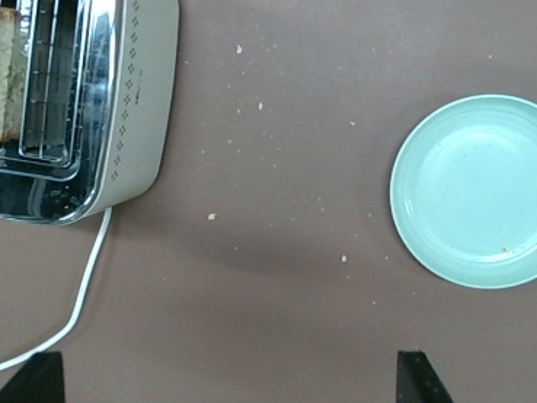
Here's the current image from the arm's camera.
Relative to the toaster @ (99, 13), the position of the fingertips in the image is lower.
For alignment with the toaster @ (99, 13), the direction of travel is left.
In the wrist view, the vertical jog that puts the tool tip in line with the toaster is 14.4 cm up.
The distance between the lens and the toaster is 44.1 cm.
